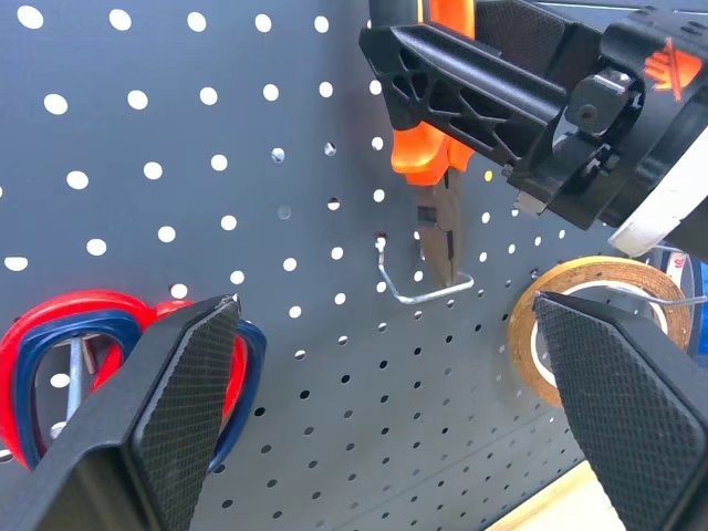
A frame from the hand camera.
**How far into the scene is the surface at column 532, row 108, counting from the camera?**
Roughly 113 millimeters from the viewpoint.

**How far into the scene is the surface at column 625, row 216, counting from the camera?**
Roughly 119 millimeters from the viewpoint.

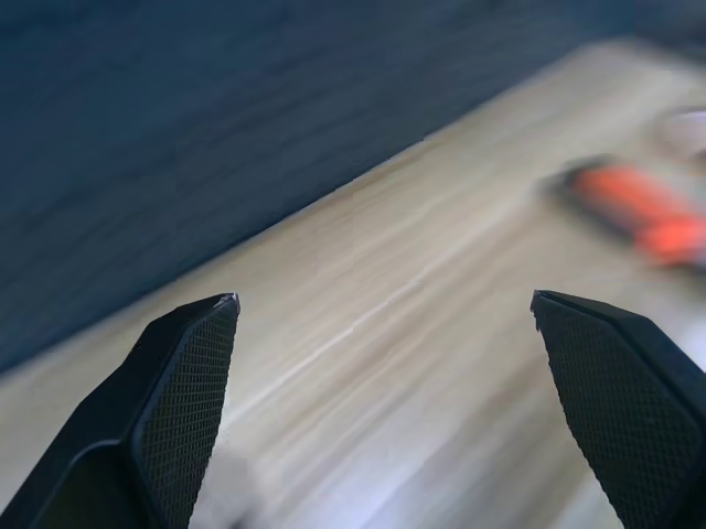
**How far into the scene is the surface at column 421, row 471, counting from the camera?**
Roughly 221 millimeters from the viewpoint.

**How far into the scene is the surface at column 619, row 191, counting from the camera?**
Roughly 340 millimeters from the viewpoint.

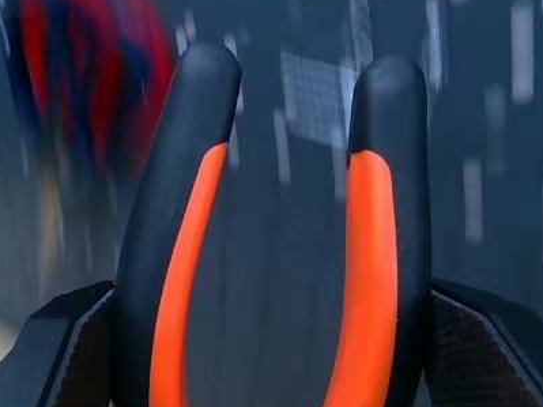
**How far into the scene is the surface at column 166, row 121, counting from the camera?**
Roughly 97 millimeters from the viewpoint.

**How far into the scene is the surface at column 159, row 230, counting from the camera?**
Roughly 87 millimeters from the viewpoint.

